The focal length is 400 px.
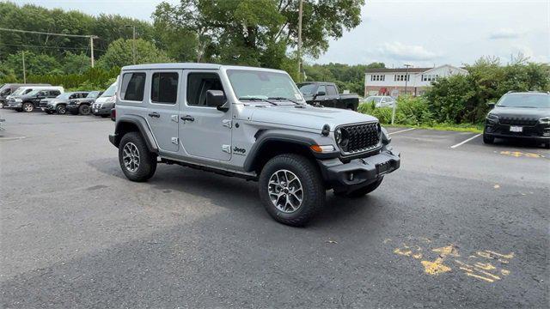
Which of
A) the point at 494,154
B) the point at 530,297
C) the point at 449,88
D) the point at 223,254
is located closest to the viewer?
the point at 530,297

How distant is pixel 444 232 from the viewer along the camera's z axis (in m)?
4.61

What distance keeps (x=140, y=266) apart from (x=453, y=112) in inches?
693

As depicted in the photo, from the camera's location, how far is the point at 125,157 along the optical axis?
6809 millimetres

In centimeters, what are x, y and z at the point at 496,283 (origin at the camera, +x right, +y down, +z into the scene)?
(187, 109, 340)

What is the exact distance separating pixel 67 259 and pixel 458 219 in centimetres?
446

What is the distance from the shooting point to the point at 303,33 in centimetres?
3183

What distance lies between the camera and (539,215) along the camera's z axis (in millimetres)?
5262

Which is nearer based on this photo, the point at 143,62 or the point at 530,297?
the point at 530,297

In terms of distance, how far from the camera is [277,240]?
14.0 feet

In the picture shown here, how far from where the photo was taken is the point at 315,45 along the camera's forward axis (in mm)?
32688

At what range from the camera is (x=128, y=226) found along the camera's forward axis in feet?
15.2

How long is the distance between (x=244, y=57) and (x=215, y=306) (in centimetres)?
2461

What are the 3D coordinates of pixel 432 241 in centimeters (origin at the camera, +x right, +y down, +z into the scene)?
(169, 94, 432)

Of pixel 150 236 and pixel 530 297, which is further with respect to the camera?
pixel 150 236

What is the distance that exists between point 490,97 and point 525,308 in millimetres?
16382

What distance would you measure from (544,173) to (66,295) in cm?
851

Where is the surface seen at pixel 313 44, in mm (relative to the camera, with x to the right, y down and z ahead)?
(3107, -8973, 32656)

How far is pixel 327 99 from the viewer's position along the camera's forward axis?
1664cm

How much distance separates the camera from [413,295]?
3.19m

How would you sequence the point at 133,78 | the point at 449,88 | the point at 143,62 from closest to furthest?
the point at 133,78 → the point at 449,88 → the point at 143,62

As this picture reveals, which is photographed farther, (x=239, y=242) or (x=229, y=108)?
(x=229, y=108)

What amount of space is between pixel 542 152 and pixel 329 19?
23750 millimetres
